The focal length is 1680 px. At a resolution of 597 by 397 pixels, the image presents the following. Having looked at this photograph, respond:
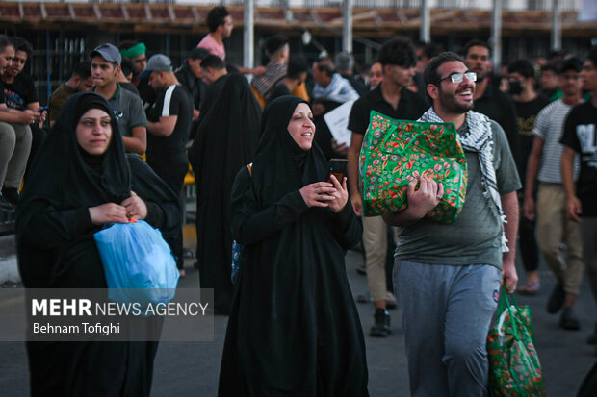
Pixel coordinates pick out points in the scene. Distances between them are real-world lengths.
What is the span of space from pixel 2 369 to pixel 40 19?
32.8ft

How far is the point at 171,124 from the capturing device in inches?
577

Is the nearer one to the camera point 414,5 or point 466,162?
point 466,162

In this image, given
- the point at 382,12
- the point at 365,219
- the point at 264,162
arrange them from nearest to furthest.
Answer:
the point at 264,162 < the point at 365,219 < the point at 382,12

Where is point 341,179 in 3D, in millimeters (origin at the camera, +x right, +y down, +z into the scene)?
(210, -95, 8241)

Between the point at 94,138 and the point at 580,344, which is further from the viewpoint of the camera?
the point at 580,344

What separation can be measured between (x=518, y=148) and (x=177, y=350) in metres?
3.12

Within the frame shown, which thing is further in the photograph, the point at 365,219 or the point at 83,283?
the point at 365,219

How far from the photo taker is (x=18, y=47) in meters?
14.4

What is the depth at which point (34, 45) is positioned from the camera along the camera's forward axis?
689 inches

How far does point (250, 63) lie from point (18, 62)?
27.1ft

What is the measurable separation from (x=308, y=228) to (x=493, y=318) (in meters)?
1.49

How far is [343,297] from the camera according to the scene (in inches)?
329

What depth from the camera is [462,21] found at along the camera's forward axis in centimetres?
5526

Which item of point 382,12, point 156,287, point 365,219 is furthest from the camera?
point 382,12

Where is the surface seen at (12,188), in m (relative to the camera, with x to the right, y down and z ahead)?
(-2.54, -0.09, 14.85)

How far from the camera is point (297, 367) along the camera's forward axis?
321 inches

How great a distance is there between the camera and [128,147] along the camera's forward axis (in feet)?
40.5

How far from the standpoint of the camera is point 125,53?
17064mm

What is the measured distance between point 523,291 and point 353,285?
1623 millimetres

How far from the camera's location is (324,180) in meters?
8.58

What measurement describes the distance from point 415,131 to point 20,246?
1.90m

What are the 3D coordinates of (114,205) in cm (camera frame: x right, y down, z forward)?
(-80, 3, 732)
